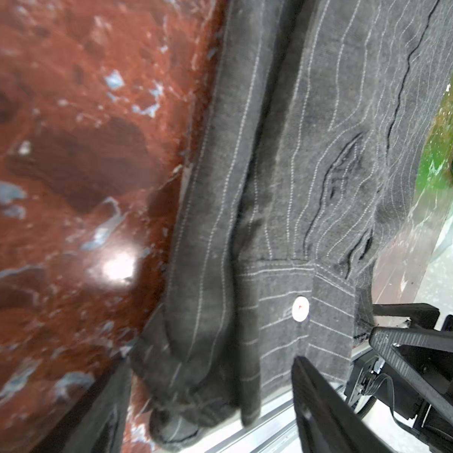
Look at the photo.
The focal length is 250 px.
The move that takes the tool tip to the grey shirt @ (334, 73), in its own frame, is 5.3 cm right, 9.3 cm up and 5.8 cm forward.
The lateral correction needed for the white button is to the right.
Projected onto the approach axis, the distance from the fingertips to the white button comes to 3.2 cm.
